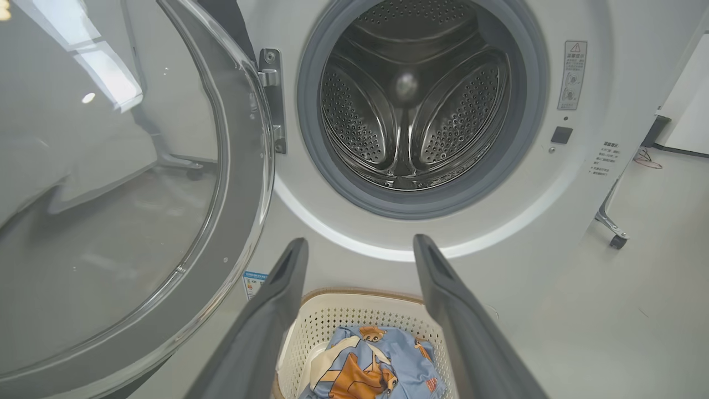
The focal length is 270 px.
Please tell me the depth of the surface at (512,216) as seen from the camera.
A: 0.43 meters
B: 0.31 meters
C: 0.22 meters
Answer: A: 0.43 meters
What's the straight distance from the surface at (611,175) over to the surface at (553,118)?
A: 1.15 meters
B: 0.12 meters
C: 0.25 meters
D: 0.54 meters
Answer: B: 0.12 meters
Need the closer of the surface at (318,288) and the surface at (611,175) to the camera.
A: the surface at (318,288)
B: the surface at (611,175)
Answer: B: the surface at (611,175)
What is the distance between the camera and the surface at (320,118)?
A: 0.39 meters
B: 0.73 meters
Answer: A: 0.39 meters
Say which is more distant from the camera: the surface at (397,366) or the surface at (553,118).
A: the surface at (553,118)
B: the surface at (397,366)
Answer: B: the surface at (397,366)
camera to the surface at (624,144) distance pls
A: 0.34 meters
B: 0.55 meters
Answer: A: 0.34 meters
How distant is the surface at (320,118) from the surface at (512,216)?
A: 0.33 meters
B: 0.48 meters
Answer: A: 0.33 meters
